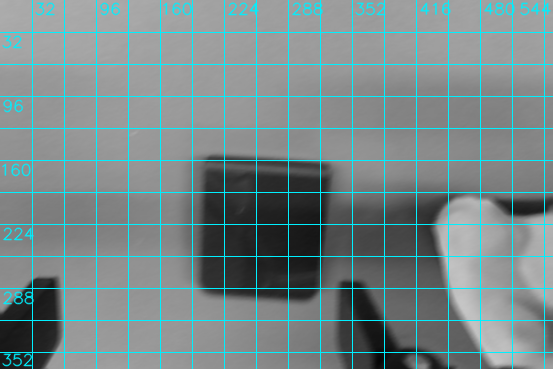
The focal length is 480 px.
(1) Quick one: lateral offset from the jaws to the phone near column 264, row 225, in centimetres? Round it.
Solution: Right: 3 cm
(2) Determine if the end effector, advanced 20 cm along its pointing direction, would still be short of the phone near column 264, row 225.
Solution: No
